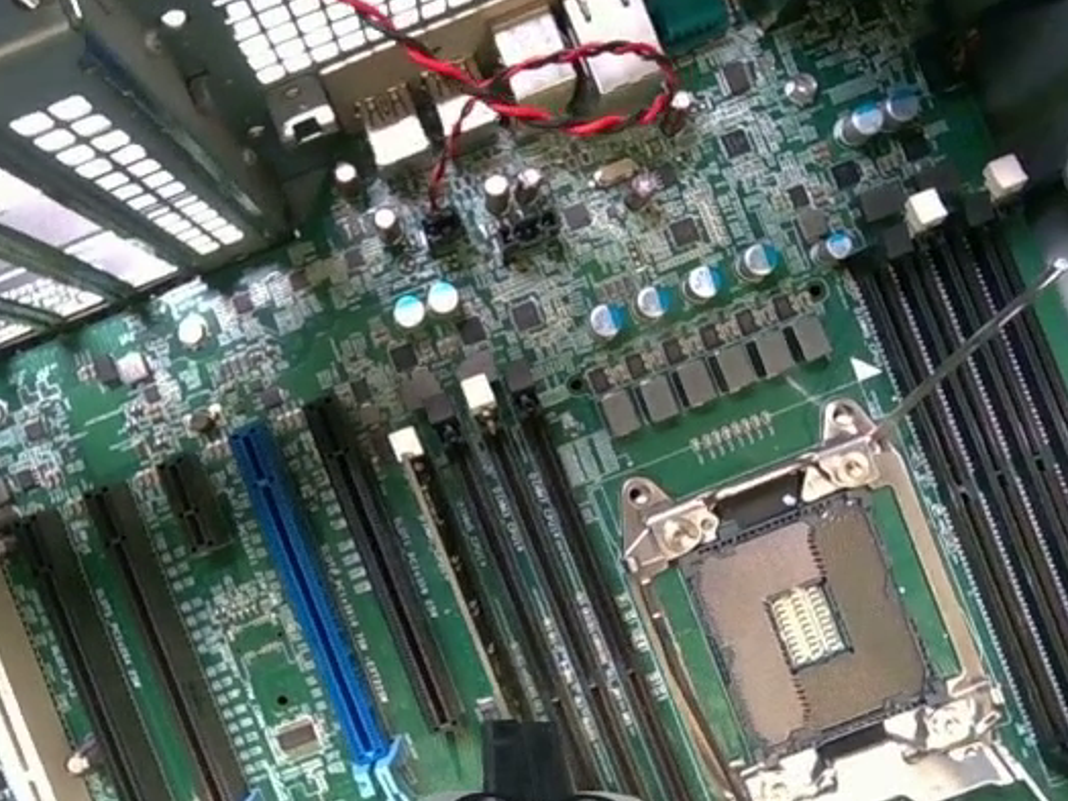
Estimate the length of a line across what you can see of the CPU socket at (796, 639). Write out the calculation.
Physical span ~ 7.9 cm
Edge pixels: (668, 688), (952, 581)
Apparent span = sqrt((952 - 668)**2 + (688 - 581)**2) = 303 px
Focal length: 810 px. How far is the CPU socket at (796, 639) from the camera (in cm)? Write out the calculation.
Depth = focal length * physical span / apparent span = 810 * 7.9 / 303 = 21.1 cm
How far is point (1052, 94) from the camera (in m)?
0.18
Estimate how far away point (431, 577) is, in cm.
21.1
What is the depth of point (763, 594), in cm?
20.6
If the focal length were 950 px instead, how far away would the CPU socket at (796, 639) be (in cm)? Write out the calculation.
Depth = focal length * physical span / apparent span = 950 * 7.9 / 303 = 24.8 cm
